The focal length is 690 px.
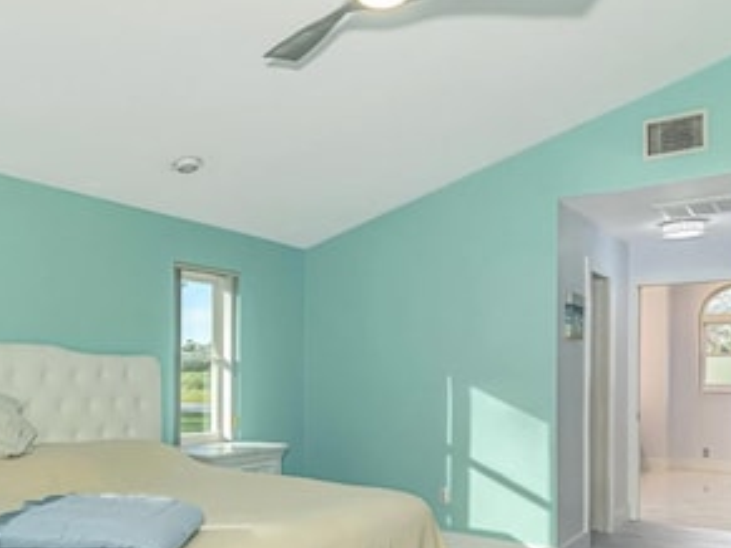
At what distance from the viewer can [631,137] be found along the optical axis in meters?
4.44

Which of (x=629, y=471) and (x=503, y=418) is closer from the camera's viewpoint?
(x=503, y=418)

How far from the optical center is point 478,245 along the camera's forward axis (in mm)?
4890

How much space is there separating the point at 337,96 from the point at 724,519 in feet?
16.6

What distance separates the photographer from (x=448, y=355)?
16.2ft

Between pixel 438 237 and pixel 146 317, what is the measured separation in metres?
2.11

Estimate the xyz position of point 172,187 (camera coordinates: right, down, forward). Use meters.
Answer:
(-1.19, -0.51, 4.19)

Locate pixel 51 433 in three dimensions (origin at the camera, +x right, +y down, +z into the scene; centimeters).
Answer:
(-172, 87, 353)

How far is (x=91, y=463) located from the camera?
314 centimetres

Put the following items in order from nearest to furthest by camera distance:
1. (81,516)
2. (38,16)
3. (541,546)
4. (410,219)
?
(81,516), (38,16), (541,546), (410,219)

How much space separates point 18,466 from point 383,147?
2707mm

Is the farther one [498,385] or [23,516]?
[498,385]

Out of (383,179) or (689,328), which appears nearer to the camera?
(383,179)

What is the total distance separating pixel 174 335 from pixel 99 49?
210cm

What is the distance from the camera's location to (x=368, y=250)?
5382 millimetres

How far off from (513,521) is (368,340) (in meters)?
1.66

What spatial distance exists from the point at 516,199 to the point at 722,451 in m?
6.35

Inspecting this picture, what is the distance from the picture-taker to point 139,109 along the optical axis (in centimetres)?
336

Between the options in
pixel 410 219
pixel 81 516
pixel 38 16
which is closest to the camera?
pixel 81 516

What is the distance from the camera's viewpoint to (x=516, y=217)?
4.76 m

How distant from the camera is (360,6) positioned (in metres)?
2.21

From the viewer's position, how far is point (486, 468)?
467 cm

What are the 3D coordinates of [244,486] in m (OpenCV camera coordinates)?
(-0.56, 0.99, 3.06)
